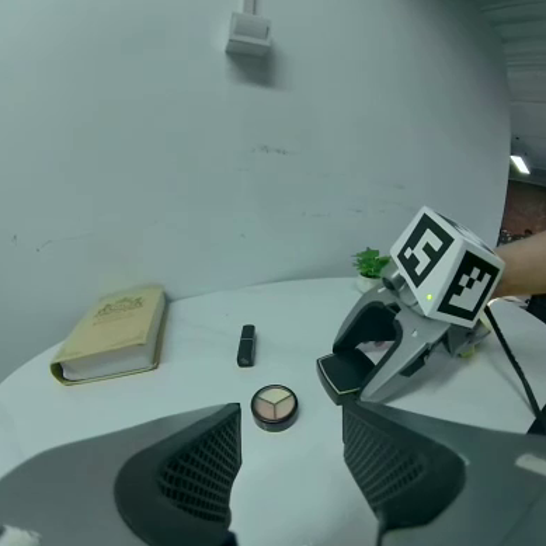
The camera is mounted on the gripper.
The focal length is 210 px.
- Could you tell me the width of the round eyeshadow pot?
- about 48 mm
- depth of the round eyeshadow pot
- about 207 mm
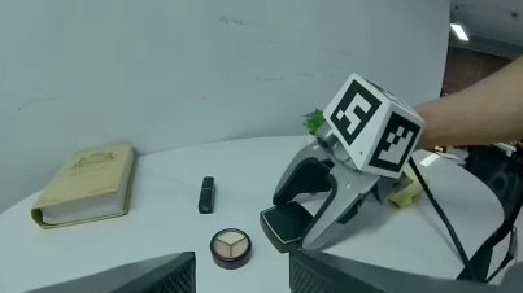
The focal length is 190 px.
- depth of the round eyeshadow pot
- about 221 mm
